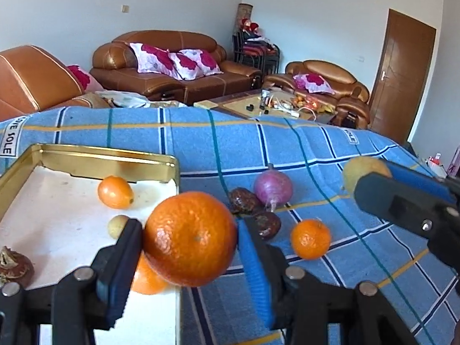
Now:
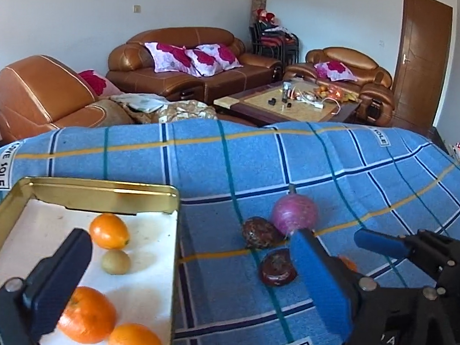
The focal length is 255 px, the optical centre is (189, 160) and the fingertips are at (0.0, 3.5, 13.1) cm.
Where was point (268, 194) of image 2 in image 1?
[249, 173]
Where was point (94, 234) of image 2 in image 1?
[102, 193]
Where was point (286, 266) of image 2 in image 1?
[269, 223]
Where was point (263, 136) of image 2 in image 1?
[247, 125]
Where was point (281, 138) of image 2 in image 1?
[262, 128]
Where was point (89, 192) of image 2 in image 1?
[94, 161]
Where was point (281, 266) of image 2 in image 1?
[265, 223]
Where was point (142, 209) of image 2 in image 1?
[142, 178]
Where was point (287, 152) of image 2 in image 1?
[267, 141]
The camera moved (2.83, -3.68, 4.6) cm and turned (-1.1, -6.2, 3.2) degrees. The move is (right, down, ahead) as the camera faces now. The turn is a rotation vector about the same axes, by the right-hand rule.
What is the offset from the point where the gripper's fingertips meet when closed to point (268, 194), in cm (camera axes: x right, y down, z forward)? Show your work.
Same point in image 1: (249, 173)
Lens distortion: small
Corrected for the turn = (249, 173) rotated by (1.1, 6.2, -3.2) degrees = (279, 164)
Shift in y = 164 - 194 = -30 px
Pixels from centre = 164 - 160 = 4 px
Depth = (focal length * move down - pixels from centre * move ahead) / shift = (255 * (-3.68) - 4 * 4.6) / (-30) = (-938.4 - 18.4) / (-30) = -956.8 / (-30) = 31.9 cm
Right of the camera ≈ 10.3 cm
Down from the camera ≈ 4.4 cm
Offset = (right, down, depth) - fingertips = (10.3, 4.4, 31.9) - (0.0, 3.5, 13.1) = (10.3, 0.9, 18.8) cm
Would the fingertips close on that exact spot? no
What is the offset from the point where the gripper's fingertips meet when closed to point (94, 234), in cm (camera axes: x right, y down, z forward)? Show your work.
Same point in image 1: (102, 193)
Lens distortion: too large to triangulate
Depth ≈ 22.4 cm
Right of the camera ≈ -9.1 cm
Down from the camera ≈ 7.0 cm
Offset = (right, down, depth) - fingertips = (-9.1, 7.0, 22.4) - (0.0, 3.5, 13.1) = (-9.1, 3.5, 9.3) cm
Would the fingertips close on that exact spot? no
